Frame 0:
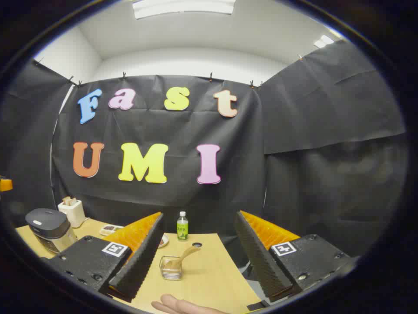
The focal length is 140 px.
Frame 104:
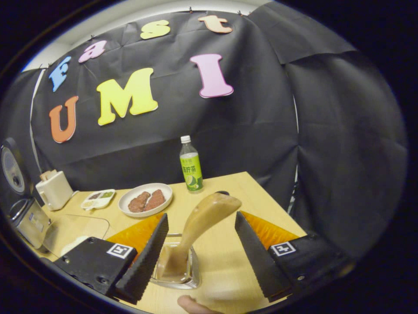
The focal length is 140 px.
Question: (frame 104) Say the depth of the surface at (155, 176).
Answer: 664 mm

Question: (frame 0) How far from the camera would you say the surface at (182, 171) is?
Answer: 917 mm

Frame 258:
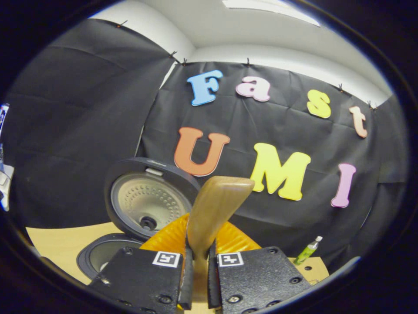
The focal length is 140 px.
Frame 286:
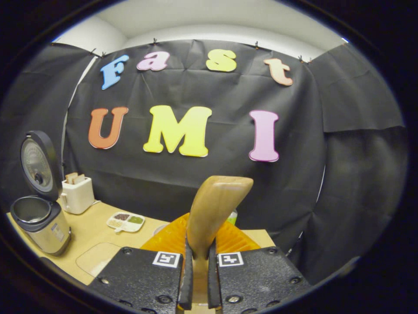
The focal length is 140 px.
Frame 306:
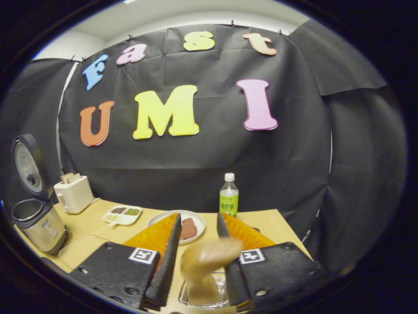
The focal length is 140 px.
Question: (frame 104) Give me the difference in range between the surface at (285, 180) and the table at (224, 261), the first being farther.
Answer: 608 mm

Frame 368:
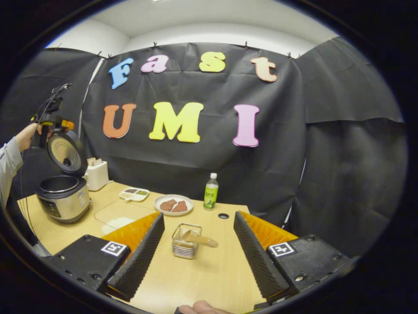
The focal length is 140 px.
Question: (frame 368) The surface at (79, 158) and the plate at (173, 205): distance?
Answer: 498 mm

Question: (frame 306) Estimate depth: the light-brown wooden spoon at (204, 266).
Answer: 49 mm

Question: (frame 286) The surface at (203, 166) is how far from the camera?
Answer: 692 mm

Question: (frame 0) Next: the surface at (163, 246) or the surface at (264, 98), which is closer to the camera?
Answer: the surface at (163, 246)

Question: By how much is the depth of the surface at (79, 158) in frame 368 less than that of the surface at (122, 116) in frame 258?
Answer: 318 mm

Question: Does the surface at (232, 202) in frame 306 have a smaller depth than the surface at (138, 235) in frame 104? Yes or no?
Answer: no

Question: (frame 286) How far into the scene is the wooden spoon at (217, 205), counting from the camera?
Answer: 75 mm

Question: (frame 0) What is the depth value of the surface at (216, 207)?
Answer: 941 mm

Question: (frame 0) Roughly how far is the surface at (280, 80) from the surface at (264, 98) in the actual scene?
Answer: 251 mm

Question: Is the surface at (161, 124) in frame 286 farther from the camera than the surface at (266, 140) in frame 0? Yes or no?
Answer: no

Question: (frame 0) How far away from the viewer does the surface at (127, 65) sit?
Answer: 1056 mm

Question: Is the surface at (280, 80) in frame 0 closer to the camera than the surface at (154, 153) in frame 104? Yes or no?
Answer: no

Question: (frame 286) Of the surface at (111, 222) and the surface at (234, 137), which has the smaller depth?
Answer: the surface at (111, 222)

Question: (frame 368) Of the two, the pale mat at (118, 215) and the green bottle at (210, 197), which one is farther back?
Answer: the green bottle

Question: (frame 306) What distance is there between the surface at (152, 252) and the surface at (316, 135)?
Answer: 843 mm

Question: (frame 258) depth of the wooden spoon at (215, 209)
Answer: 79 mm

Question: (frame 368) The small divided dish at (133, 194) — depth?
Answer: 680 mm

